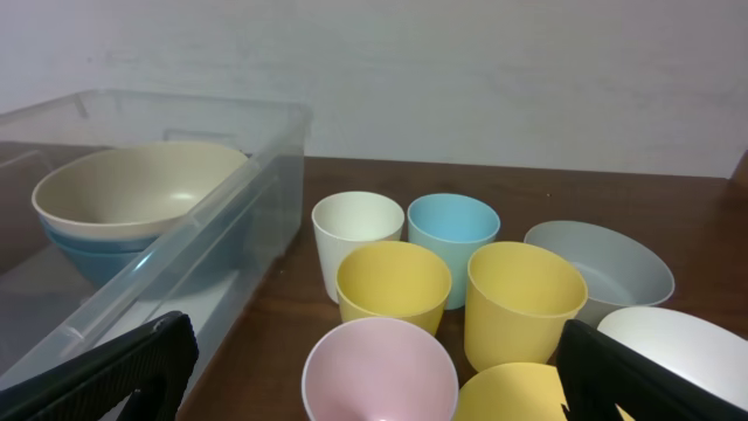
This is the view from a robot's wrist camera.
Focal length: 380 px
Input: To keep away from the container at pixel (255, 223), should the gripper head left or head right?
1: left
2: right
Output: 2
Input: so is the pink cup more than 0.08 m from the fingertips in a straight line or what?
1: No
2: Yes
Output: 2
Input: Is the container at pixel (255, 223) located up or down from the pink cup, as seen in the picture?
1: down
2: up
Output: 2
